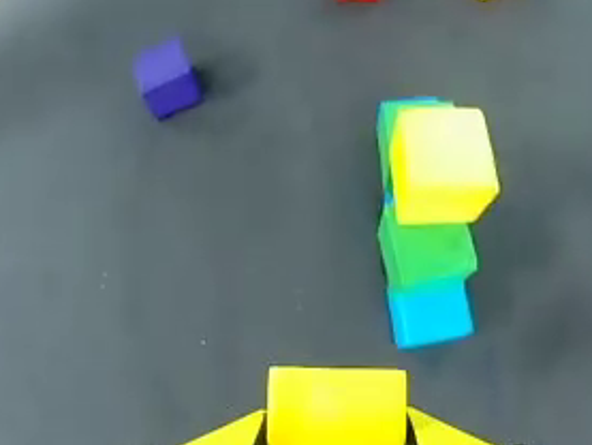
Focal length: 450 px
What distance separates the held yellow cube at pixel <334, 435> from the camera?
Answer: 97 millimeters
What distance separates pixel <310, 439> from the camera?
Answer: 97 millimeters
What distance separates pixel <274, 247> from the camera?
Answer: 225 millimeters
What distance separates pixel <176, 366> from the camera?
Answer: 207 millimeters
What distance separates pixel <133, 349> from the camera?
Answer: 212 millimeters
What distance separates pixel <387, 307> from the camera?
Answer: 209 millimeters
